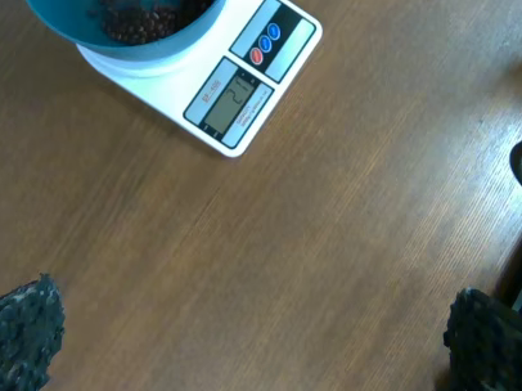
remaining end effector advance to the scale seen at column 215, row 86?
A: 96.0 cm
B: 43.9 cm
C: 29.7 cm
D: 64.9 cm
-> C
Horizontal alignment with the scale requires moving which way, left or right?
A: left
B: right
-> A
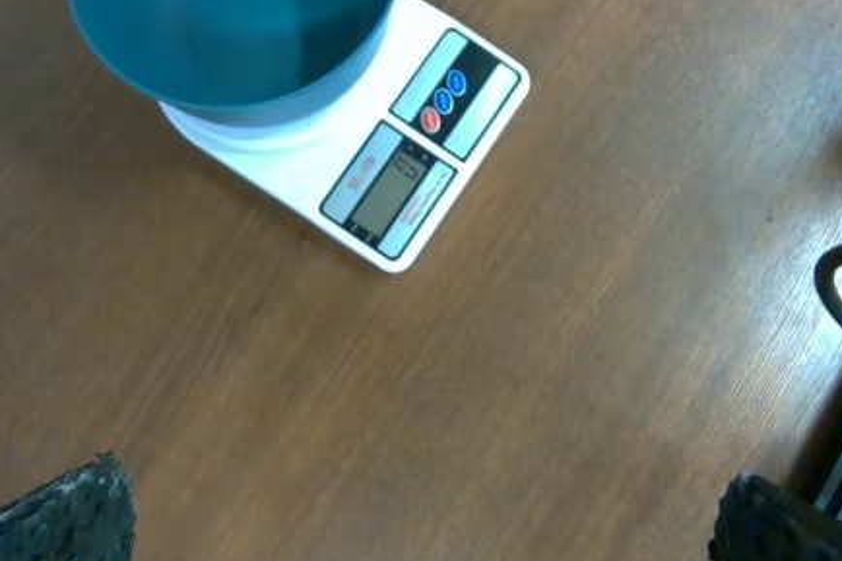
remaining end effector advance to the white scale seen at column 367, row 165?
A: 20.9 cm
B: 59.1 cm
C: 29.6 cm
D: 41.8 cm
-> C
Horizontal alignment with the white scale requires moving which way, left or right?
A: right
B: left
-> B
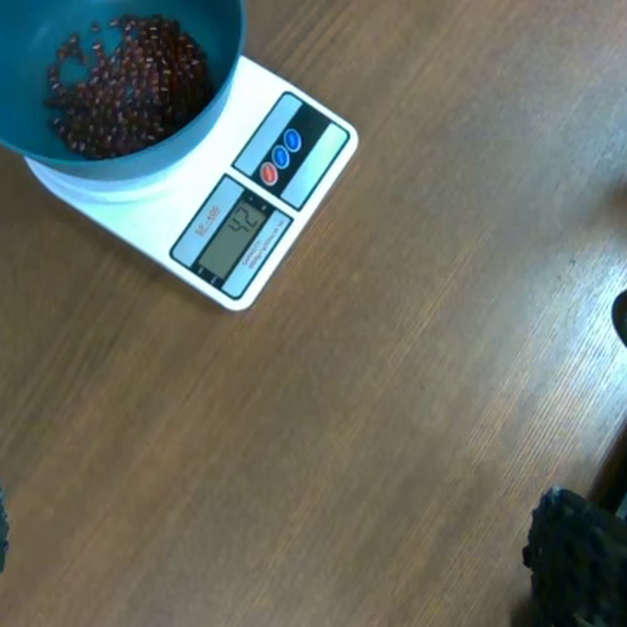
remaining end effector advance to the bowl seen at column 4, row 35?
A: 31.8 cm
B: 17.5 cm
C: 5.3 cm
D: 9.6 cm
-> A
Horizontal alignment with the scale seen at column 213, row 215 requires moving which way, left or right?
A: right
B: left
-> B
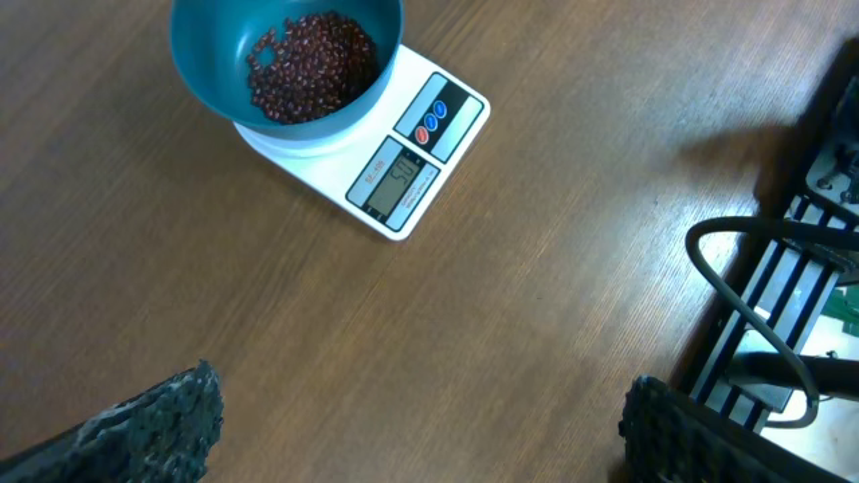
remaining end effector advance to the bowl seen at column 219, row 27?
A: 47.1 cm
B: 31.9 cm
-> B
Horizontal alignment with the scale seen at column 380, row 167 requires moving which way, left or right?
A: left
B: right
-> A
